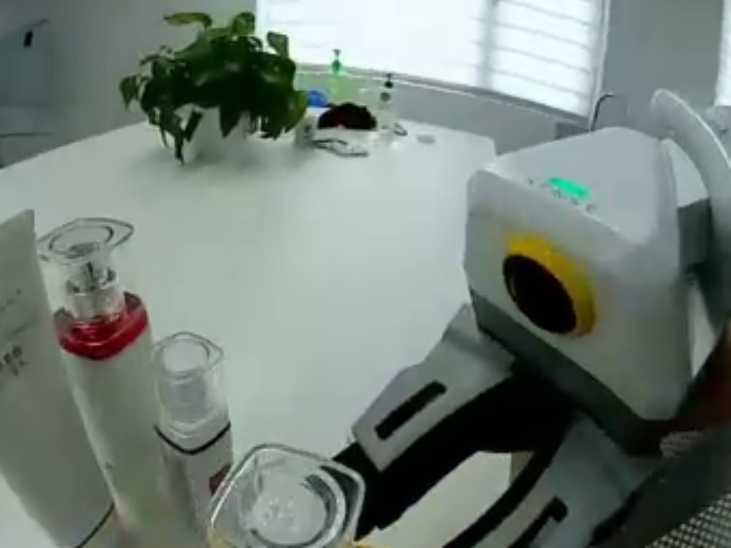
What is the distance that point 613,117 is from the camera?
1995 millimetres

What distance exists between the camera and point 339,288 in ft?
1.615

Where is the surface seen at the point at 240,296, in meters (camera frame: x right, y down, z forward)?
(-0.126, 0.022, 0.449)

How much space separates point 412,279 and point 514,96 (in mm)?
2012

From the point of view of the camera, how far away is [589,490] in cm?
10.6

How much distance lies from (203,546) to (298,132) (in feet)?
3.580

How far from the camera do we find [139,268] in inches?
18.82

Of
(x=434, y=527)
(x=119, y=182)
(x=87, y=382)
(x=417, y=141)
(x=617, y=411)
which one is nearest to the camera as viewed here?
(x=617, y=411)

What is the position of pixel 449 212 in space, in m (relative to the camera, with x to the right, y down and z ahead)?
(0.148, -0.109, 0.786)

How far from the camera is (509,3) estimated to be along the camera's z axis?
6.406 ft

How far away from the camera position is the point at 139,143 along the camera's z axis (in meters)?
1.105

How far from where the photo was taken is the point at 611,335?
8.9 cm

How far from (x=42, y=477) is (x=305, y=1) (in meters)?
2.545

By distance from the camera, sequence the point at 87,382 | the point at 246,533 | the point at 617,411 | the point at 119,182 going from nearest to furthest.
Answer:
the point at 246,533
the point at 617,411
the point at 87,382
the point at 119,182

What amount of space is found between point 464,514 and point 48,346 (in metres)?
0.253

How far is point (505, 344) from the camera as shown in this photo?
0.469ft

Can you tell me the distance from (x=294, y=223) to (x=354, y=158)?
473 mm

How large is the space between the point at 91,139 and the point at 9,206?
61.8 centimetres

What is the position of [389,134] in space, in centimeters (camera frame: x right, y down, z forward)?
(8.4, -43.3, 138.2)

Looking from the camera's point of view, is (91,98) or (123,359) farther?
(91,98)

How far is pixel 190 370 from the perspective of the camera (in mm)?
167

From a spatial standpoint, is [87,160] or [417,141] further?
[417,141]

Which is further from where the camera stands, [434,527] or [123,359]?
[434,527]
